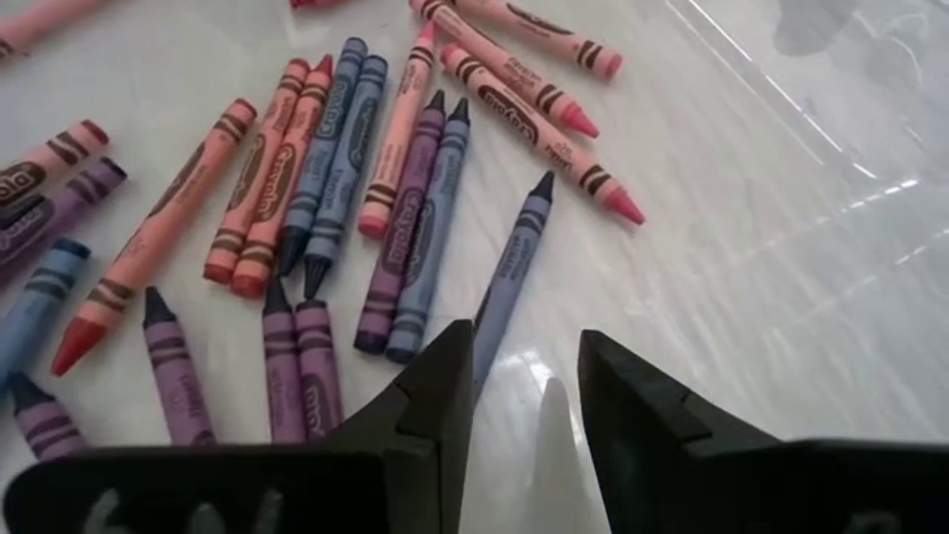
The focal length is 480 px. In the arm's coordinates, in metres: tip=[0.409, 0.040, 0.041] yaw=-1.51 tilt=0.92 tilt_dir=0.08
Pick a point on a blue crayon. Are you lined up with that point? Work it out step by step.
Blue crayon: at (307, 193)
Where the gripper would land if lowered vertically: (519, 379)
Error right in the image ≈ -0.060 m
Error up in the image ≈ 0.052 m
Image right, in the arm's axes = (cos(yaw), sin(yaw)) = (cos(-1.51), sin(-1.51)) = (0.061, -0.998)
Image up, in the arm's axes = (-sin(yaw), cos(yaw)) = (0.998, 0.061)
Move = error right · image right + error up · image up = -0.060 · (0.061, -0.998) + 0.052 · (0.998, 0.061) = (0.048, 0.063) m
New position = tip + move = (0.409, 0.040) + (0.048, 0.063) = (0.457, 0.103) m
Length of the move = √(0.048² + 0.063²) = 0.079 m
Lined up (within 0.02 m)? 0.079 ≥ 0.02, so no
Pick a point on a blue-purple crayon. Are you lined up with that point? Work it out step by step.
Blue-purple crayon: at (27, 324)
Where the gripper would land if lowered vertically: (519, 379)
Error right in the image ≈ -0.126 m
Error up in the image ≈ 0.011 m
Image right, in the arm's axes = (cos(yaw), sin(yaw)) = (cos(-1.51), sin(-1.51)) = (0.061, -0.998)
Image up, in the arm's axes = (-sin(yaw), cos(yaw)) = (0.998, 0.061)
Move = error right · image right + error up · image up = -0.126 · (0.061, -0.998) + 0.011 · (0.998, 0.061) = (0.003, 0.126) m
New position = tip + move = (0.409, 0.040) + (0.003, 0.126) = (0.412, 0.166) m
Length of the move = √(0.003² + 0.126²) = 0.126 m
Lined up (within 0.02 m)? 0.126 ≥ 0.02, so no
